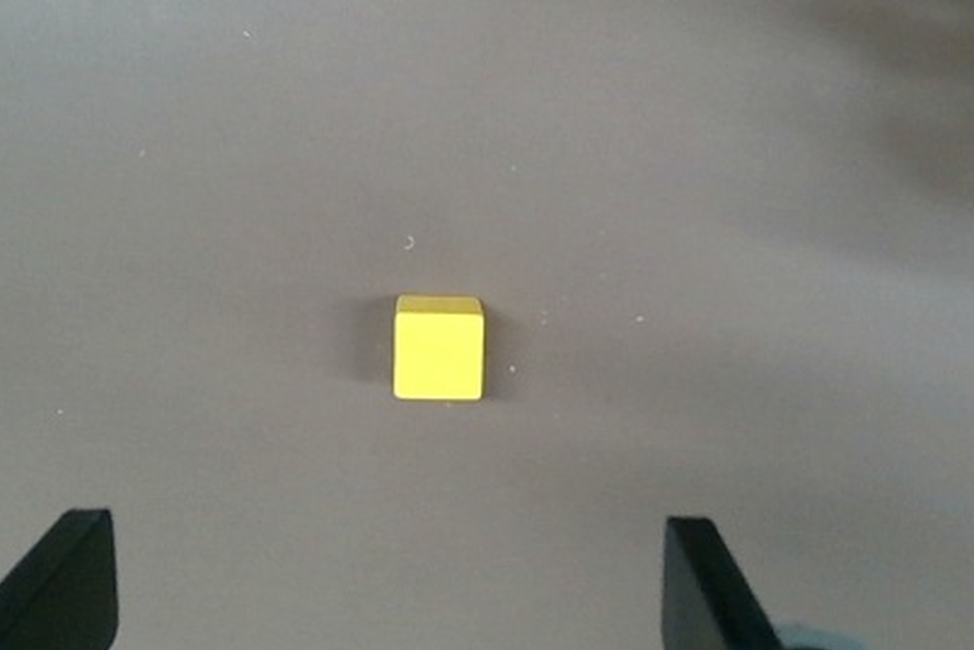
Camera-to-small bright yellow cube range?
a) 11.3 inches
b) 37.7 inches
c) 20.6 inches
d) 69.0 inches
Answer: c)
